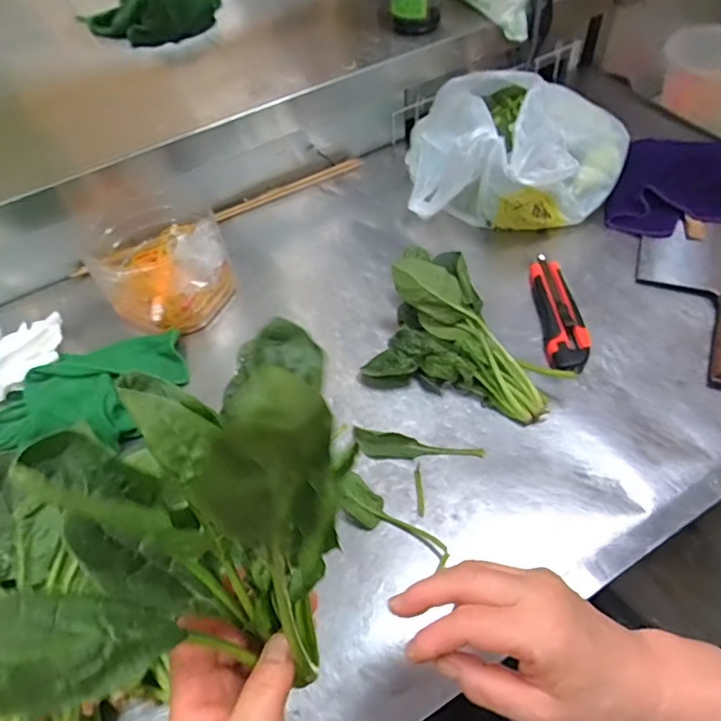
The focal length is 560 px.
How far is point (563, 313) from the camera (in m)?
0.59
